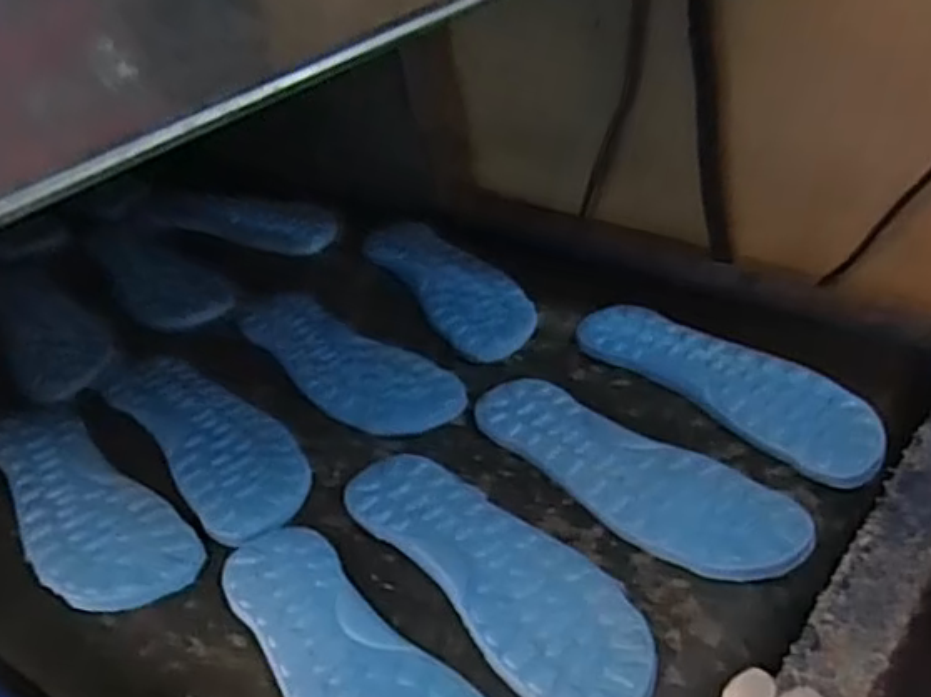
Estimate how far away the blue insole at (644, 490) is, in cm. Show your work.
Edge pixels: (473, 409), (800, 561)
Physical span ≈ 22.5 cm
Apparent span = √((800 - 473)² + (561 - 409)²) = 361 px
Focal length ≈ 940 px
Depth = focal length · physical span / apparent span = 940 · 22.5 / 361 = 58.6 cm
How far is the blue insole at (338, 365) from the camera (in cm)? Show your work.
Edge pixels: (243, 308), (455, 419)
Physical span ≈ 18.2 cm
Apparent span = √((455 - 243)² + (419 - 308)²) = 239 px
Depth = focal length · physical span / apparent span = 940 · 18.2 / 239 = 71.6 cm
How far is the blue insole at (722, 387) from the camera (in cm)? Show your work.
Edge pixels: (596, 311), (880, 470)
Physical span ≈ 22.5 cm
Apparent span = √((880 - 596)² + (470 - 311)²) = 325 px
Depth = focal length · physical span / apparent span = 940 · 22.5 / 325 = 65.1 cm
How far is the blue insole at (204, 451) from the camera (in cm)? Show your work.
Edge pixels: (152, 358), (281, 526)
Physical span ≈ 14.9 cm
Apparent span = √((281 - 152)² + (526 - 358)²) = 212 px
Depth = focal length · physical span / apparent span = 940 · 14.9 / 212 = 66.1 cm
